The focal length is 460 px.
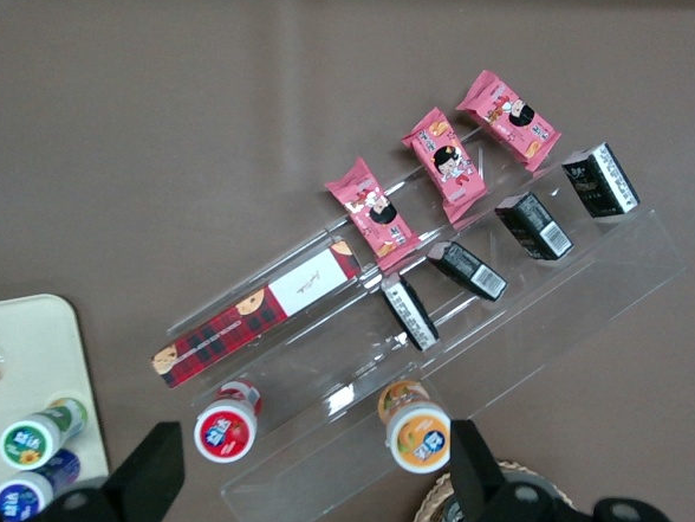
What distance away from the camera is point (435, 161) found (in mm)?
525

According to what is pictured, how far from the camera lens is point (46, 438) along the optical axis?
0.486m

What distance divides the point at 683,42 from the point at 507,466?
0.615 metres

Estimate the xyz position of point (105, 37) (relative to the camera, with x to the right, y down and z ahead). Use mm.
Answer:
(-297, -275, 560)

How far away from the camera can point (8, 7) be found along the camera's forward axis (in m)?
0.551

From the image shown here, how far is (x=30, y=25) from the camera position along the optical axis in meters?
0.553

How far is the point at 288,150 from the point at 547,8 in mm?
389

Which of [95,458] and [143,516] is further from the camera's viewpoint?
[95,458]

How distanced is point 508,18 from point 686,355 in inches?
20.52

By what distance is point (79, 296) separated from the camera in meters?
0.567

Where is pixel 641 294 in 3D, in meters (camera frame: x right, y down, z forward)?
(0.306, 0.035, 0.468)

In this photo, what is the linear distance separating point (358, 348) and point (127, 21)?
49.8 cm

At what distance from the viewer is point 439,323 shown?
1.916ft

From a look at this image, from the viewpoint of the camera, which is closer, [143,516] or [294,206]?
[143,516]

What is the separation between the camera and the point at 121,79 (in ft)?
1.846

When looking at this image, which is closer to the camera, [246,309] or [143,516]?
[143,516]

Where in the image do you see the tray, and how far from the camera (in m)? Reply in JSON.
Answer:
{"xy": [24, 350], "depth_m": 0.562}

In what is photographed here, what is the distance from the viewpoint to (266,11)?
0.572 metres
